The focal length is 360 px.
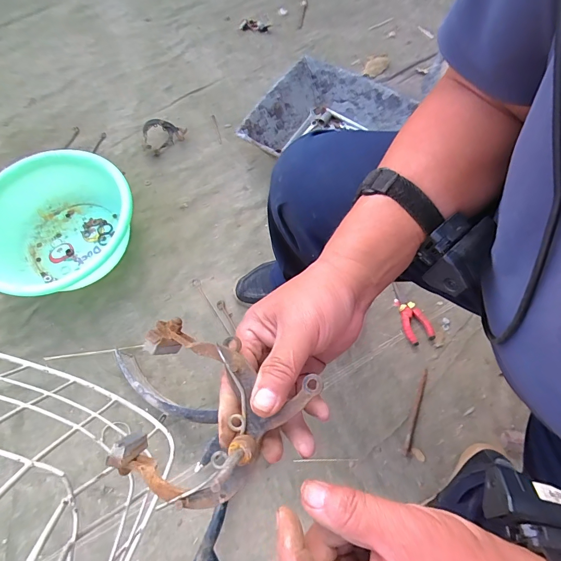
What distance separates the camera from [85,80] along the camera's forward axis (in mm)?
1036

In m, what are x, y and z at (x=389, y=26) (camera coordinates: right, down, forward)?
(0.326, -0.763, 1.078)

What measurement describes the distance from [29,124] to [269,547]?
3.899 ft

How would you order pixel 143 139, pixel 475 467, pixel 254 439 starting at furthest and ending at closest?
pixel 143 139
pixel 475 467
pixel 254 439

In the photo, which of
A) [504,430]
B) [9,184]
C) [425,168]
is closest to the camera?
[425,168]

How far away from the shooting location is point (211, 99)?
100.1cm

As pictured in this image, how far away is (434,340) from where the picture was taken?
2.416 ft

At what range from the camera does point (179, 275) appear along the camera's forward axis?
0.830 metres

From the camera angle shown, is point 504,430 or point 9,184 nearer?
point 504,430

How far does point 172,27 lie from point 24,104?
0.499 metres

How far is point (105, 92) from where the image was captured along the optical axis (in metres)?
1.023

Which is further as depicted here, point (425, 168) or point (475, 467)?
point (475, 467)

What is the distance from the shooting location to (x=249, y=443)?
0.222 meters

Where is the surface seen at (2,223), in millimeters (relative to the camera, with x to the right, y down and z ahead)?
(-639, -130, 826)

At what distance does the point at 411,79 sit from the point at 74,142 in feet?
3.150

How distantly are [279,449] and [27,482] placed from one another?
28.03 inches

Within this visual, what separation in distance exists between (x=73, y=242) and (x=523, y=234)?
3.035 feet

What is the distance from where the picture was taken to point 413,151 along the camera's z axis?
0.933 feet

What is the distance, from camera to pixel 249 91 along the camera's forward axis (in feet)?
3.332

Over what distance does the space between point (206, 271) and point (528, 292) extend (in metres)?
0.683

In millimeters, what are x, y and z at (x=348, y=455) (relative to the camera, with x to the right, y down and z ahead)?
(129, 334, 685)

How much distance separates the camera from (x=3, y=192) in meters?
0.809
